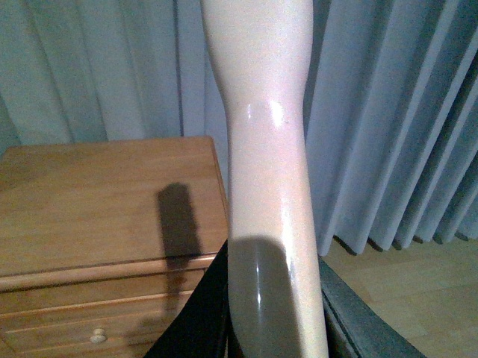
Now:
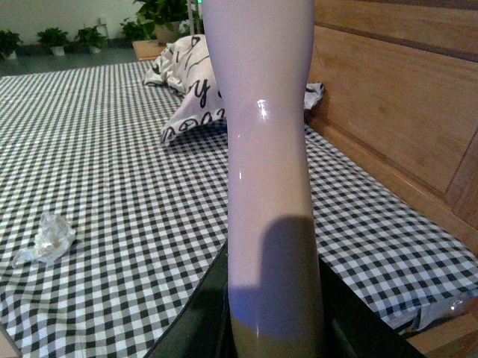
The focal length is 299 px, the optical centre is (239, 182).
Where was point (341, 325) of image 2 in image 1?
on the gripper
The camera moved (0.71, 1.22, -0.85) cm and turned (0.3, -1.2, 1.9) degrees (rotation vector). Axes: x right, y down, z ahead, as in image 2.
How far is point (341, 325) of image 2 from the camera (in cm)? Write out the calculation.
Same point in image 1: it moves with the camera, so can't triangulate
Depth ≈ 7.0 cm
